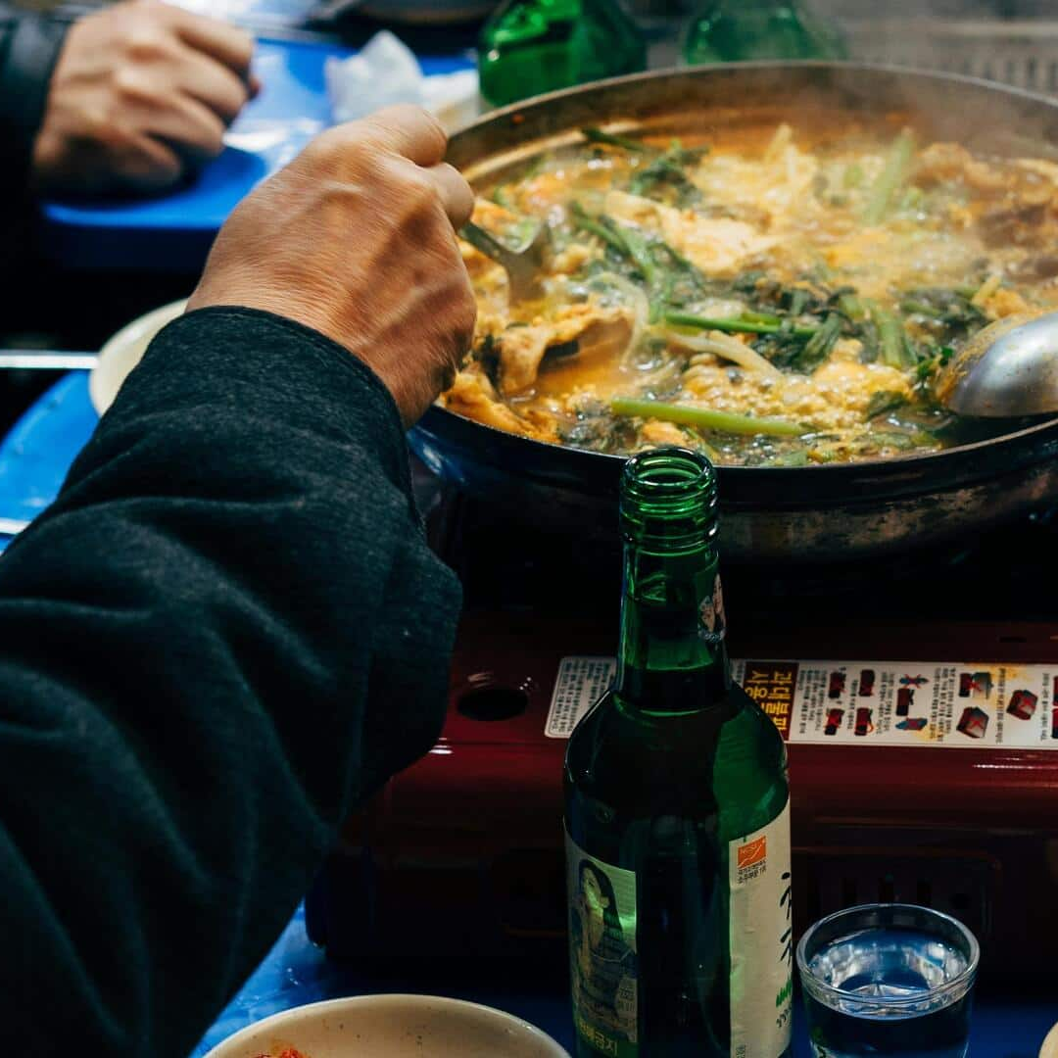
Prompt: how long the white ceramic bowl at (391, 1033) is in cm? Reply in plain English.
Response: About 13.2 cm, I think.

